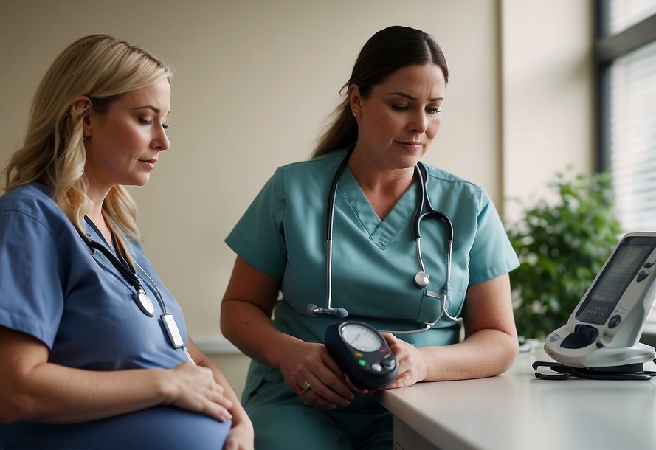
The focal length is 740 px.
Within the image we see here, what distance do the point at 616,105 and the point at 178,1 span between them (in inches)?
74.5

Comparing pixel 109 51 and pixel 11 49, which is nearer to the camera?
pixel 109 51

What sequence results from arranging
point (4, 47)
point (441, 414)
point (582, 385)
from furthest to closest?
point (4, 47) > point (582, 385) > point (441, 414)

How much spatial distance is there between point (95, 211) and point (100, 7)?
6.55 ft

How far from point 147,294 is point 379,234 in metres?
0.52

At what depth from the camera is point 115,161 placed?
4.40 feet

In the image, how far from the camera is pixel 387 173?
64.9 inches

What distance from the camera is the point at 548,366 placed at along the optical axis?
1432 mm

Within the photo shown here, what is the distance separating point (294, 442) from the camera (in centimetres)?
139

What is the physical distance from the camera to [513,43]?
3.19 metres

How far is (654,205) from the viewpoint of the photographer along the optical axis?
9.59ft

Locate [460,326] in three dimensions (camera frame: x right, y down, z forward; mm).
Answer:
(289, 223, 1640)

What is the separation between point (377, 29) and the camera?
3.15 metres

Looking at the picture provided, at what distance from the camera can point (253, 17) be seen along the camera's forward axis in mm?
3133

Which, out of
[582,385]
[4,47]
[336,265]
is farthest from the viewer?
[4,47]

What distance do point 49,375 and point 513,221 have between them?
242 cm

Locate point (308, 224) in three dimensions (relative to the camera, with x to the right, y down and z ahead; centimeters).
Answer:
(-4, 0, 157)

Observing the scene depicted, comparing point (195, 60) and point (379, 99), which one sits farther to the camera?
point (195, 60)

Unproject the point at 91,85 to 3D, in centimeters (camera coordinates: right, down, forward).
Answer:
(-42, -25, 131)

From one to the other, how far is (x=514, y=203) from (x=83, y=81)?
7.22 ft

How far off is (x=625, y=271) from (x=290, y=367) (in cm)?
64

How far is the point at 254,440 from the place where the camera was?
1.43 m
